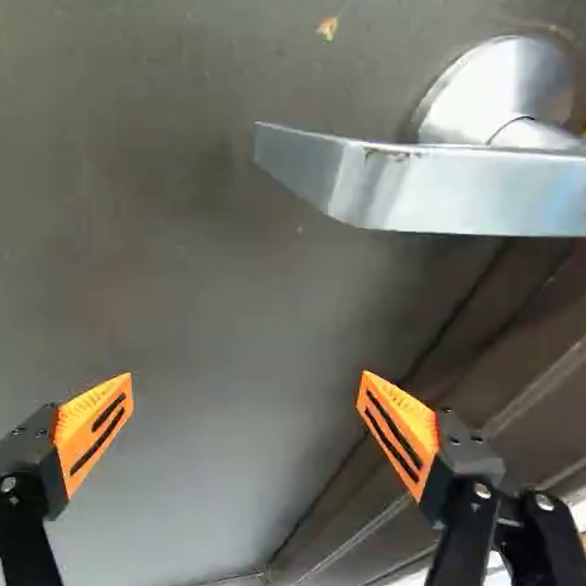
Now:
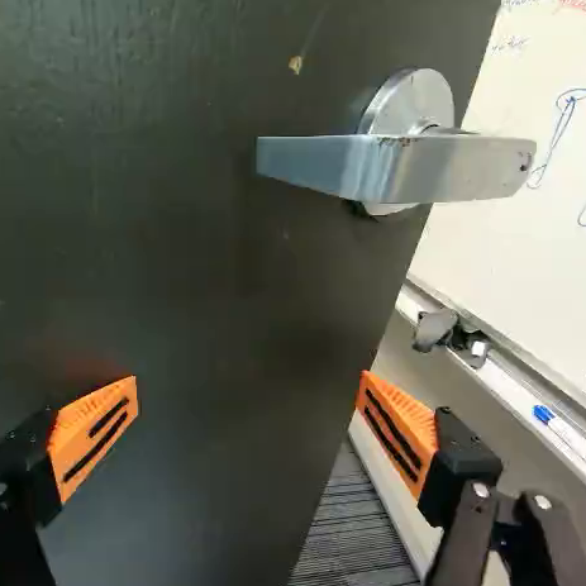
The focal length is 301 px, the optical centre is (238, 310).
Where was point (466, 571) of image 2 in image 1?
on the gripper
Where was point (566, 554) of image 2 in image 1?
on the gripper
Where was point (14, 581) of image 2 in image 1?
on the gripper
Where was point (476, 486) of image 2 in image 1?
on the gripper
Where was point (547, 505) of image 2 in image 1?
on the gripper
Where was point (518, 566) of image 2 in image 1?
on the gripper
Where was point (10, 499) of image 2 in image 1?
on the gripper
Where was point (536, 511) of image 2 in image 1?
on the gripper
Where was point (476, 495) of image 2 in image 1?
on the gripper
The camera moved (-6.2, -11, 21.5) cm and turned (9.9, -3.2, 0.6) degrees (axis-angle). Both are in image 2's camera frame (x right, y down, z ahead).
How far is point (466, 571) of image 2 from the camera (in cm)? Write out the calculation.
Match in image 1: it moves with the camera, so can't triangulate
Depth ≈ 8.0 cm
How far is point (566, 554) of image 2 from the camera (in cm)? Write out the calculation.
Match in image 1: it moves with the camera, so can't triangulate
Depth ≈ 8.1 cm
